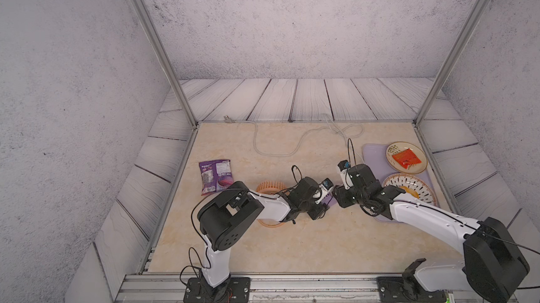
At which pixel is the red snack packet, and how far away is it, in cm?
(406, 158), 105.2 cm
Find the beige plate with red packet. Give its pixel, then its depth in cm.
(406, 156), 106.4 cm
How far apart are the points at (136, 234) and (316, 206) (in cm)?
63.2
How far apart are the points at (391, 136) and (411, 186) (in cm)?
29.7
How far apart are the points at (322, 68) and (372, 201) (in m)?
0.63
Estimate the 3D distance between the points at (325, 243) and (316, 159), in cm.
37.3
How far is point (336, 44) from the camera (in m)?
0.96
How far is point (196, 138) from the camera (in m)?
1.18
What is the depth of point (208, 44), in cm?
95.6
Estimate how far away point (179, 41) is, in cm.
94.3
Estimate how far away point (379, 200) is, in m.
0.62
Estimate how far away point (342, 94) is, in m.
1.14
